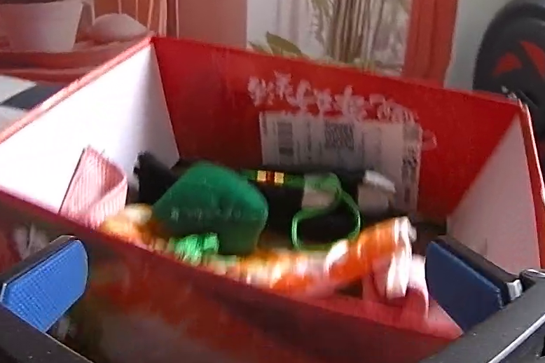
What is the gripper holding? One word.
Nothing
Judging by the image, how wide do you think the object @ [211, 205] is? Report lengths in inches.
1.9 inches.
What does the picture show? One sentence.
An open red box with white inner sides holds a green rounded item, a crinkly orange wrapper and other things, with blue-padded gripper fingers in front.
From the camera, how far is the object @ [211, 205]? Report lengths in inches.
13.0 inches.
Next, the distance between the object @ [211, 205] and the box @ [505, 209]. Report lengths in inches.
7.3 inches.
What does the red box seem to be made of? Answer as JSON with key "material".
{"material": "cardboard"}
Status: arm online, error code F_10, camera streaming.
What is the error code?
The code is F_10.
